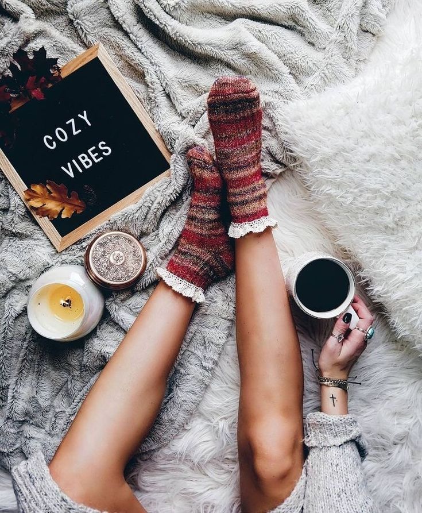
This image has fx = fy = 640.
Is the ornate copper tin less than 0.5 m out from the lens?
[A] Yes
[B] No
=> [B] No
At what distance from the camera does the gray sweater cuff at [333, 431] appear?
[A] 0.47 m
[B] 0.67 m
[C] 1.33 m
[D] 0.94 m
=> [D] 0.94 m
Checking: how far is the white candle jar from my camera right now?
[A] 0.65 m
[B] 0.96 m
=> [B] 0.96 m
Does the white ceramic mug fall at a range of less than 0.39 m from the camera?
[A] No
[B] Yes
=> [A] No
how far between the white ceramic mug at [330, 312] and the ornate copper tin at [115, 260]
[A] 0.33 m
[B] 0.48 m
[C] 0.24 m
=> [A] 0.33 m
